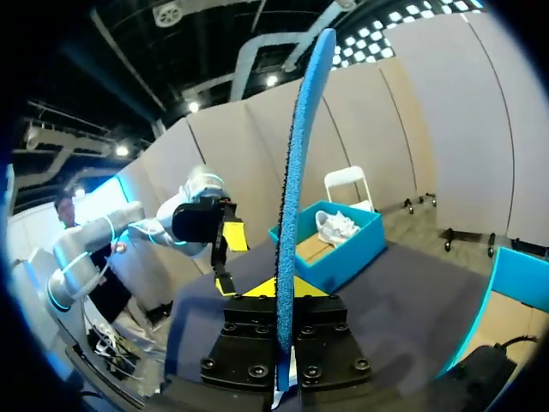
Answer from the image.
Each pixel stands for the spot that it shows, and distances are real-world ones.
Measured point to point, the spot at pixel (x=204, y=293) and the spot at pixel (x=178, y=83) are 520 cm apart.
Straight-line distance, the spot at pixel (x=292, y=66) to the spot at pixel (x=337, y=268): 588 cm.
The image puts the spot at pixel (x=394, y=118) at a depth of 164 cm.
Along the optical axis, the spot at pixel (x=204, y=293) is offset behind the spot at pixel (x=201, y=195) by 41 cm.
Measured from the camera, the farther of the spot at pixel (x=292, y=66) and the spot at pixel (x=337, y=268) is the spot at pixel (x=292, y=66).
